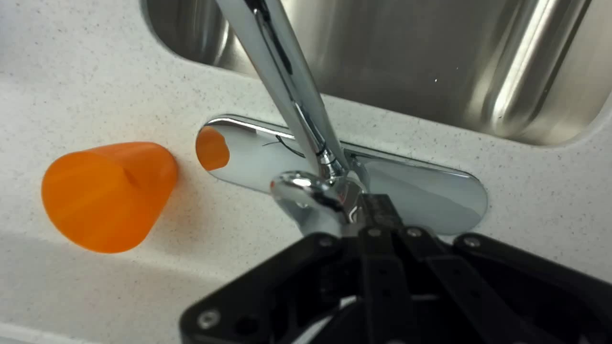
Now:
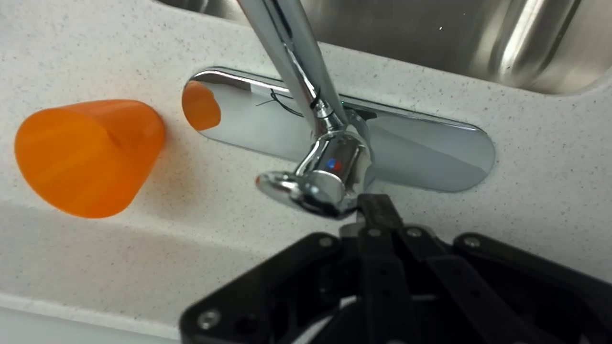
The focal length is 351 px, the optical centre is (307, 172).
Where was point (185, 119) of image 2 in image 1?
[197, 160]
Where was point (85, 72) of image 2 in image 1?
[108, 116]
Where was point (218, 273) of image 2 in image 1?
hidden
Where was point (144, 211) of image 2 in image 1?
[151, 246]
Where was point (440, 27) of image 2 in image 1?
[435, 79]
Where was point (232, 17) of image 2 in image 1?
[244, 70]
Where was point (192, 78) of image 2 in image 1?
[206, 124]
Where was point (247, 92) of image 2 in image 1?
[254, 135]
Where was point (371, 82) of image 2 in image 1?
[371, 131]
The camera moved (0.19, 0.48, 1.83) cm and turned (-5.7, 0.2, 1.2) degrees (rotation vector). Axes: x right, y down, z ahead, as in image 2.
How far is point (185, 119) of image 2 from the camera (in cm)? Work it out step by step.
Same point in image 1: (197, 160)
Lens distortion: small
Without the rotation = (197, 160) rotated by (5.7, -0.2, -1.2) degrees = (194, 127)
Shift in x = 194 - 185 = 9 px, too small to triangulate
Depth by eye ≈ 29.0 cm
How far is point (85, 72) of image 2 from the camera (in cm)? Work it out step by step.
Same point in image 1: (108, 116)
Lens distortion: small
Without the rotation = (108, 116) rotated by (5.7, -0.2, -1.2) degrees = (101, 84)
Shift in x = 101 - 85 = 16 px
Pixels from centre = 101 - 307 = -206 px
Depth = (focal length · move right - pixels from centre · move ahead) / shift = (351 · 0.19 - (-206) · 1.83) / 16 = (66.69 - (-376.98)) / 16 = 443.67 / 16 = 27.7 cm
